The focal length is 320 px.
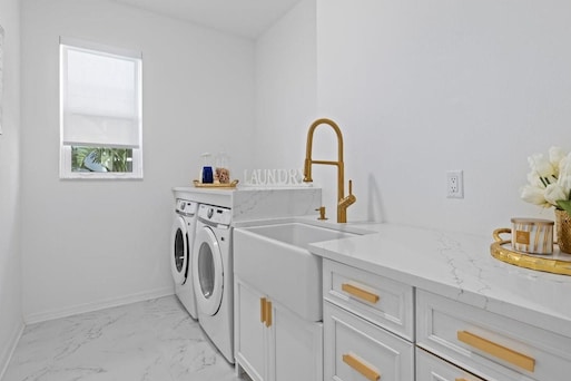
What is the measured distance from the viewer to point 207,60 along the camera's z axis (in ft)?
10.6

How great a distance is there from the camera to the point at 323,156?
2.15m

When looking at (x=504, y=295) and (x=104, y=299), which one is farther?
(x=104, y=299)

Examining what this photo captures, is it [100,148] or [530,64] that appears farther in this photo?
[100,148]

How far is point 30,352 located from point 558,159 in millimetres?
2887

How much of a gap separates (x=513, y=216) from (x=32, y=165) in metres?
3.10

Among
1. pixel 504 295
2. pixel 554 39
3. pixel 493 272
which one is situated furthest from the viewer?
pixel 554 39

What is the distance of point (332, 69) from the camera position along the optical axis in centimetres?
206

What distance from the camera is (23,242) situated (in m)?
2.46

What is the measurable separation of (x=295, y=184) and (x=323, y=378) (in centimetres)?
169

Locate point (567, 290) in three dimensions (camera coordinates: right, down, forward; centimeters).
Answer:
(59, 21, 64)

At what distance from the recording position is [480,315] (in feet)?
2.07

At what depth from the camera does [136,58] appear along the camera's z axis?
2864 millimetres

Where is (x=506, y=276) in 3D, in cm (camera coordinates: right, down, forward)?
(53, 21, 74)

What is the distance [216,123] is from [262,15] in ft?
3.64

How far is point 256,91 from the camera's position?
346 centimetres

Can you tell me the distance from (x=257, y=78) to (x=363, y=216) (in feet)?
7.33

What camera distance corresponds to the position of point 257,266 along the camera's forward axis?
1416 mm

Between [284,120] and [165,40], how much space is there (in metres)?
1.34

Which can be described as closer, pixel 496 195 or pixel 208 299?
pixel 496 195

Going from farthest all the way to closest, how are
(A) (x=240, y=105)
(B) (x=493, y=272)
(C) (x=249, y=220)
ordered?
(A) (x=240, y=105), (C) (x=249, y=220), (B) (x=493, y=272)

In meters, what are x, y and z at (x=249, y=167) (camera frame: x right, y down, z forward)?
(-0.39, -0.25, 3.47)

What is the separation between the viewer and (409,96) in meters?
1.56
